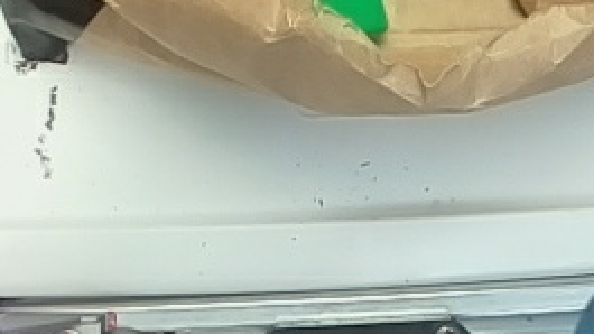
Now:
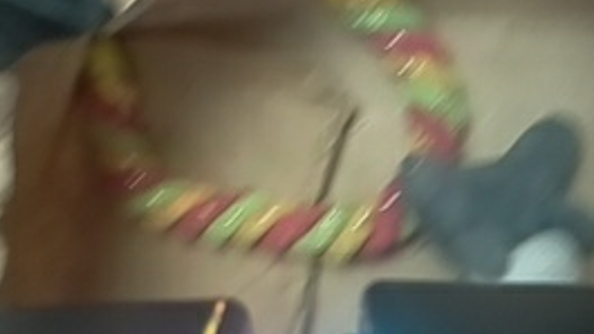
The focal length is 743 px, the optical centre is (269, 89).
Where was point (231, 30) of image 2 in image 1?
out of view
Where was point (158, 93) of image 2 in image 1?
out of view
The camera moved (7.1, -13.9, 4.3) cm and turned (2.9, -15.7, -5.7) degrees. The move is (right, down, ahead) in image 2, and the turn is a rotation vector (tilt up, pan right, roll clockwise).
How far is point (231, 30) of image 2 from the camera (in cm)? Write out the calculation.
Same point in image 1: out of view, so can't triangulate
Depth by eye ≈ 26.0 cm
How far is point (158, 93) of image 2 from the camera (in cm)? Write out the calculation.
Same point in image 1: out of view, so can't triangulate
Depth by eye ≈ 27.1 cm
